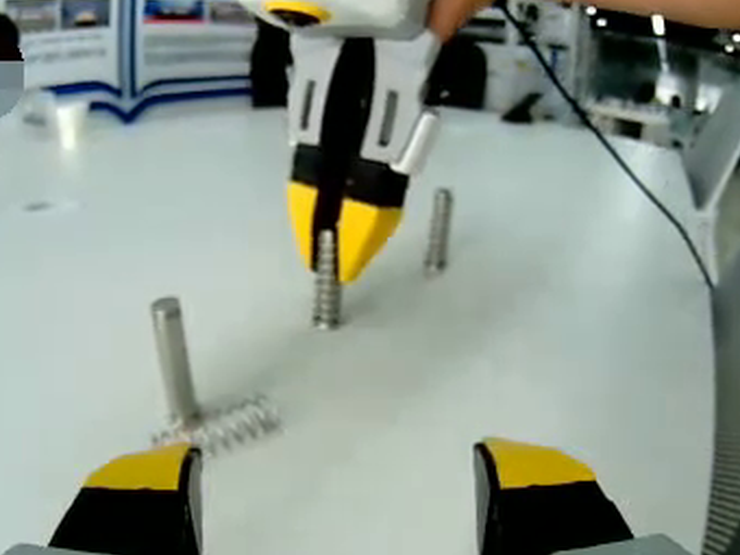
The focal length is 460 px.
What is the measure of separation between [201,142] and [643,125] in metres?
5.383

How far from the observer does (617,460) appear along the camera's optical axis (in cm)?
17.2

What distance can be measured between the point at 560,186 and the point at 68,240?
61.1 centimetres

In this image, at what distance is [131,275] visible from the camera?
0.293m

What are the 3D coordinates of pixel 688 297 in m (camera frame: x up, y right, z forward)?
(-0.023, 0.263, 0.315)

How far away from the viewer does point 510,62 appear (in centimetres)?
223.8

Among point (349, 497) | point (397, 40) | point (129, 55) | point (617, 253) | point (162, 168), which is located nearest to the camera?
point (349, 497)

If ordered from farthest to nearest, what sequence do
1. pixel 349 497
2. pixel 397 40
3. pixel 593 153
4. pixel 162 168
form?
pixel 593 153
pixel 162 168
pixel 397 40
pixel 349 497

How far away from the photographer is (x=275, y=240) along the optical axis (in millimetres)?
368

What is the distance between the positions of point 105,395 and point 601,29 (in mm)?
6343

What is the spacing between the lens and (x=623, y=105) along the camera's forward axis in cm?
455.8

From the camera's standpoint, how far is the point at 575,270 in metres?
0.352

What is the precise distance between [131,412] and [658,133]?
578.6cm

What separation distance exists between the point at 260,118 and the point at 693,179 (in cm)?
117.9

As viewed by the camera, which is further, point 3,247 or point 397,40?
point 3,247

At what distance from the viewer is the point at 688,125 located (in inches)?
165.81

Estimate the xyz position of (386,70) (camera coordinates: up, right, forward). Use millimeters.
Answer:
(94, 9, 196)

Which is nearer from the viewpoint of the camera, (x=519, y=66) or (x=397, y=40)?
(x=397, y=40)

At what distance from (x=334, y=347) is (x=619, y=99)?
5849 millimetres

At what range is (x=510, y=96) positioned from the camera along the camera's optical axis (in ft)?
7.608

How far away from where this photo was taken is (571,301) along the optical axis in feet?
0.993

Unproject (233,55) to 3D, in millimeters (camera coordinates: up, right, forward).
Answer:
(1281, -777, 2372)
